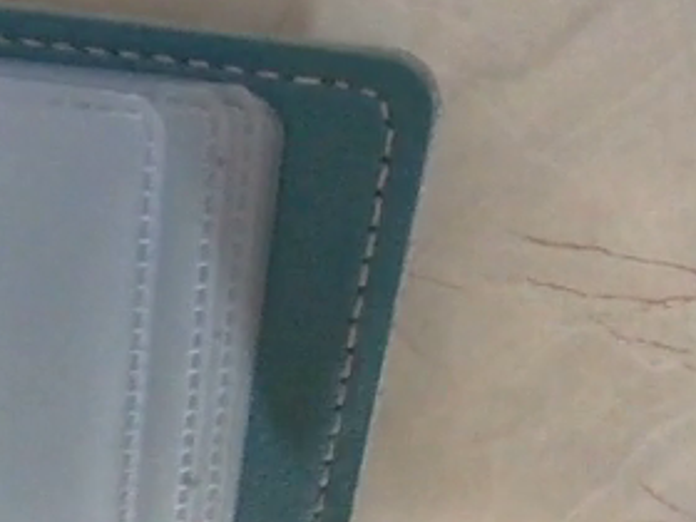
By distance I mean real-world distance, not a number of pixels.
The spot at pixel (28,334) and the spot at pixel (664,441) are 0.07 m apart.
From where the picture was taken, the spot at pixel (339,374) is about 0.10 m away.
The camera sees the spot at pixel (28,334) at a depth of 0.09 m.
